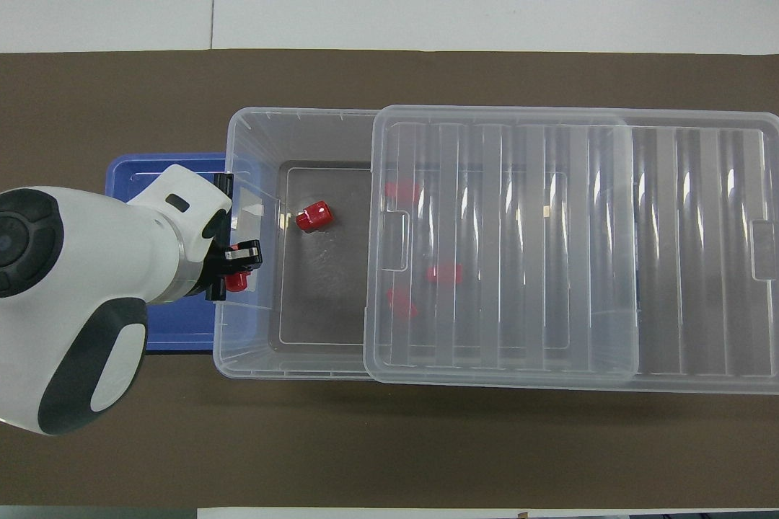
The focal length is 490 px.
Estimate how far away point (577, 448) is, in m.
0.820
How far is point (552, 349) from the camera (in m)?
0.674
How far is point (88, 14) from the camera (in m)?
0.916
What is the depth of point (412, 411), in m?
0.833
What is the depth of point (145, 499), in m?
0.808
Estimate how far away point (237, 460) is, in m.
0.817
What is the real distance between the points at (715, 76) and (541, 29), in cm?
32.4
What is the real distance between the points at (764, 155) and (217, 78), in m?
0.883
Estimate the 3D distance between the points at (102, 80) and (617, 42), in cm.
94.0
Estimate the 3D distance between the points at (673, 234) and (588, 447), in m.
0.380
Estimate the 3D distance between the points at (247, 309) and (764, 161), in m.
0.814
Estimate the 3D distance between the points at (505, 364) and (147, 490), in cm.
62.7
